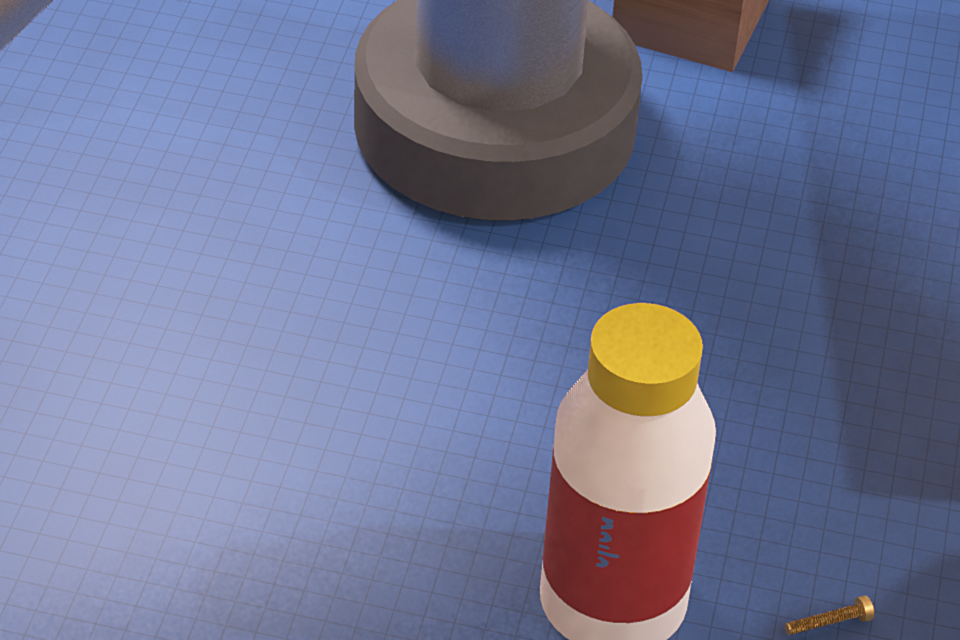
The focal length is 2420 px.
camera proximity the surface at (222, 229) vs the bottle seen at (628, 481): the bottle seen at (628, 481)
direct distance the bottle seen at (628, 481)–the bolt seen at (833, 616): 9.9 cm
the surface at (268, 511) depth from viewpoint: 74.4 cm
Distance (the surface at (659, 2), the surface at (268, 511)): 26.5 cm
